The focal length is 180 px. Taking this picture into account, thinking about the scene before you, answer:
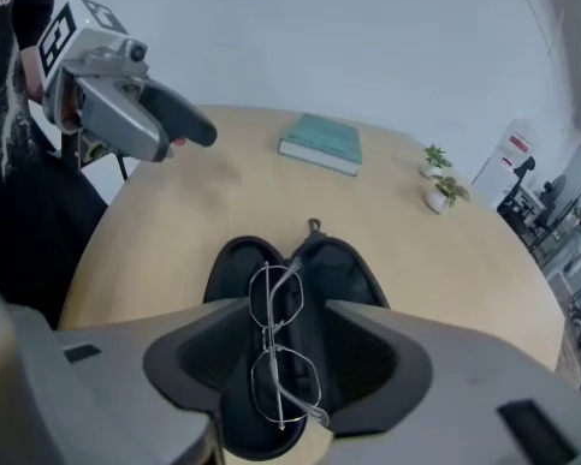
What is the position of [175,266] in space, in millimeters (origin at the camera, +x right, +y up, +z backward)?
(-119, -37, -169)

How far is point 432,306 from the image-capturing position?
0.192 metres

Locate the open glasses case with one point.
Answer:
[353, 270]

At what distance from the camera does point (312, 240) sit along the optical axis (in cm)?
18.6

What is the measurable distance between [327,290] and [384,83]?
0.931 metres

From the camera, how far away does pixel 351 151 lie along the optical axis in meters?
0.345

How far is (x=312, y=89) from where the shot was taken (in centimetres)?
60.4

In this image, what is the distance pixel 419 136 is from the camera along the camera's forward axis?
854mm

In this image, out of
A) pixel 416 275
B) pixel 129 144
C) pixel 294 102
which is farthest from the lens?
pixel 294 102

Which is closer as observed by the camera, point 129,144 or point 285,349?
point 129,144

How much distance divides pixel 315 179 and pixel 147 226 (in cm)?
27.1

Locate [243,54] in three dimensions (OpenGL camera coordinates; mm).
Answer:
(-168, 636, -458)

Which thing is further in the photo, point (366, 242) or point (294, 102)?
point (294, 102)

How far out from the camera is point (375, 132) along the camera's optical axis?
627 millimetres

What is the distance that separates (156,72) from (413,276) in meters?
0.957

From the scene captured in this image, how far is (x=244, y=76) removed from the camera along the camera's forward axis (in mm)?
523

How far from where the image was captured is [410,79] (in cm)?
59.4

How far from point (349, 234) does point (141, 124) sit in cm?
24.9
